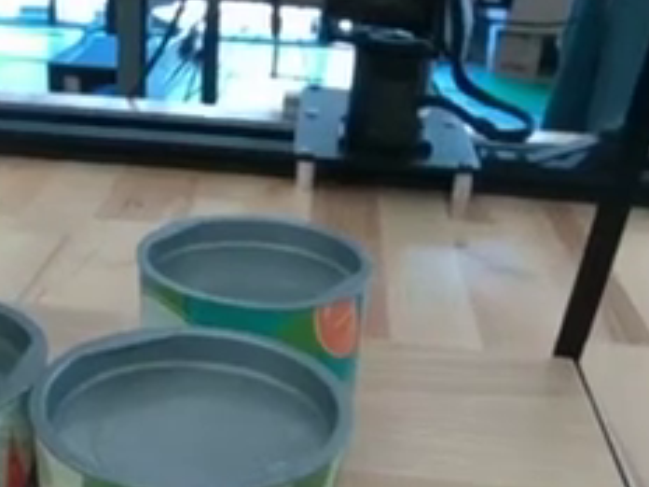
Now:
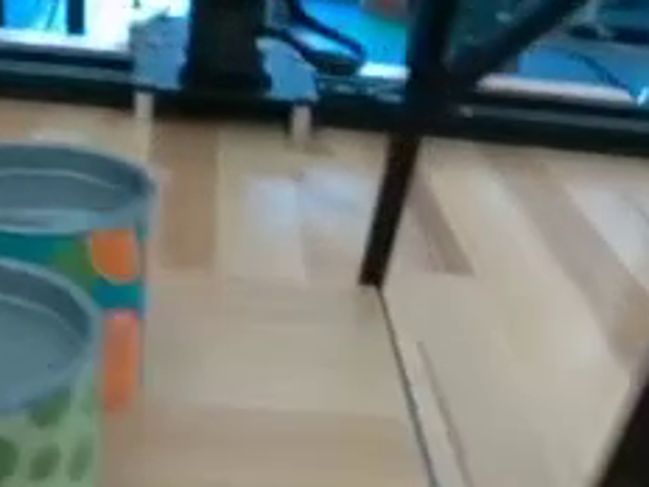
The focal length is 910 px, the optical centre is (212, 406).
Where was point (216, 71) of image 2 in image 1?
[376, 140]
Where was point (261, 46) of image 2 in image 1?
[422, 114]
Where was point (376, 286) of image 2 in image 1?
[573, 358]
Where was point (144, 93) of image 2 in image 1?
[305, 163]
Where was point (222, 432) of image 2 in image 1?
out of view
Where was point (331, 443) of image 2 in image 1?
out of view
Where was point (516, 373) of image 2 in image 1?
out of view
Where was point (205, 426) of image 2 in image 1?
out of view
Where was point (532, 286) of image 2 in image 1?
out of view
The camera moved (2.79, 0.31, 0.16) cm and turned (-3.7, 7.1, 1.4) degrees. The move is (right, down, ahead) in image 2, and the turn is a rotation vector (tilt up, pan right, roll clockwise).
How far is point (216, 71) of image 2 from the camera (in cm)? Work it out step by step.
Match in image 1: (376, 140)
Lens distortion: small
Without the rotation = (376, 140) rotated by (3.7, -7.1, -1.4) degrees = (256, 77)
Disparity in x = 256 - 216 = 40 px
Pixels from centre = 256 - 212 = 44 px
Depth = (focal length * move right - pixels from centre * move ahead) / disparity = (910 * 2.79 - 44 * 0.16) / 40 = (2538.9 - 7.04) / 40 = 2531.86 / 40 = 63.3 cm
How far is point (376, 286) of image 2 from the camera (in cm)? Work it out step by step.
Match in image 1: (573, 358)
Lens distortion: small
Without the rotation = (573, 358) rotated by (3.7, -7.1, -1.4) degrees = (448, 295)
Disparity in x = 448 - 376 = 72 px
Pixels from centre = 448 - 212 = 236 px
Depth = (focal length * move right - pixels from centre * move ahead) / disparity = (910 * 2.79 - 236 * 0.16) / 72 = (2538.9 - 37.76) / 72 = 2501.14 / 72 = 34.7 cm
